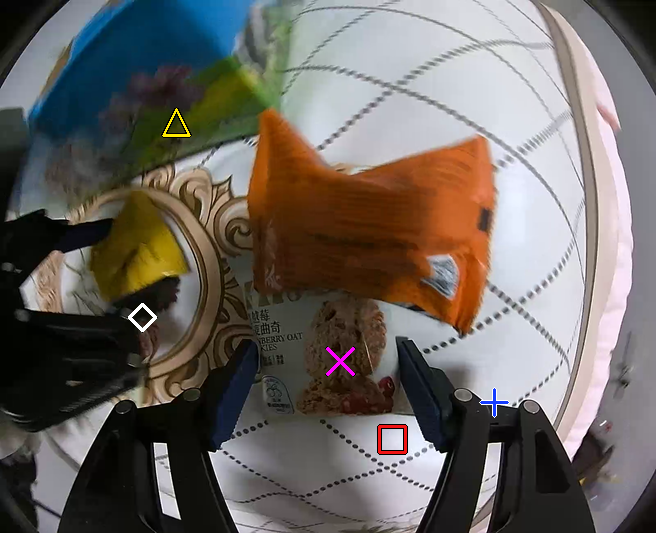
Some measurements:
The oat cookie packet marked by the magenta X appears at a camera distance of 0.096m.
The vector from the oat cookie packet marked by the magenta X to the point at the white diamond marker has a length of 0.111m.
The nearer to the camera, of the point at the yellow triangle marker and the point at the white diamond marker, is the point at the yellow triangle marker.
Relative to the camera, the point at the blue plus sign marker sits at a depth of 0.098m.
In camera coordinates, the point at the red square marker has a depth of 0.112m.
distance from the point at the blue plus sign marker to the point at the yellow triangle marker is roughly 0.217m
